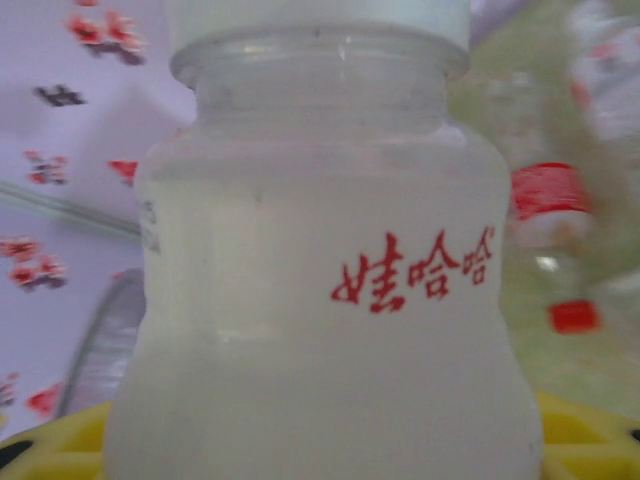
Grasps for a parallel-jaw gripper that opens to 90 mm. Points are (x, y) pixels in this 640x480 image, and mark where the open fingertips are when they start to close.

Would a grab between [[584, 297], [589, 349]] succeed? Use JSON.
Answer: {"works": true}

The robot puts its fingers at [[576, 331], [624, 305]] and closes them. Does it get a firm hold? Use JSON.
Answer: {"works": false, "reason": "finger_hits_object"}

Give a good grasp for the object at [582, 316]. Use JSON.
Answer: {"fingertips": [[576, 296], [595, 350]]}

